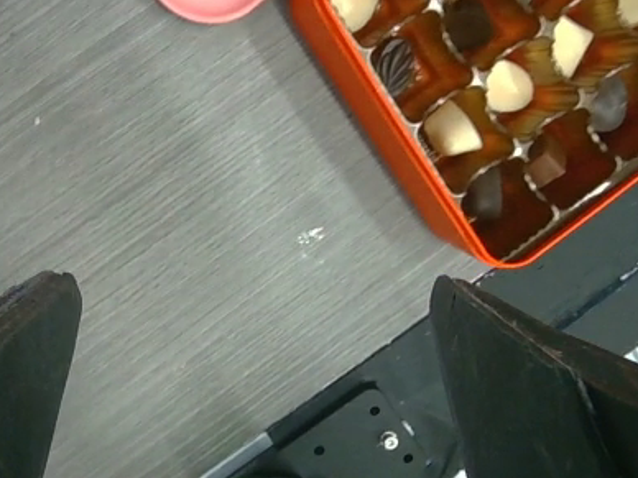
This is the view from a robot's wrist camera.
Question: If I drew a straight line from the surface at x=293, y=28 to the surface at x=429, y=148, how long would it be?
Options: 16.9 centimeters | 9.8 centimeters
Answer: 9.8 centimeters

Question: Measure the straight-line distance from the surface at x=426, y=9 to the surface at x=301, y=357.
Options: 6.4 centimeters | 9.4 centimeters | 13.8 centimeters | 20.2 centimeters
Answer: 20.2 centimeters

Question: What's the distance to the surface at x=293, y=28 from the camera position?
Options: 67.5 centimeters | 33.6 centimeters
Answer: 33.6 centimeters

Question: Determine whether the surface at x=451, y=240 or the surface at x=426, y=9 is closer to the camera.
Options: the surface at x=426, y=9 | the surface at x=451, y=240
Answer: the surface at x=426, y=9

Question: I want to know how far the surface at x=451, y=240 is from the surface at x=533, y=252.
Options: 4.3 centimeters | 6.7 centimeters
Answer: 4.3 centimeters

Question: Report the depth value at the surface at x=533, y=252.
Options: 33.7 centimeters | 15.9 centimeters
Answer: 33.7 centimeters

Question: Depth of the surface at x=267, y=183 from the viewer?
Options: 76.9 centimeters | 35.1 centimeters | 168.4 centimeters | 368.8 centimeters
Answer: 35.1 centimeters

Question: Tell me how far into the scene the surface at x=429, y=148 sits, measured from the camera.
Options: 24.4 centimeters | 35.7 centimeters
Answer: 35.7 centimeters

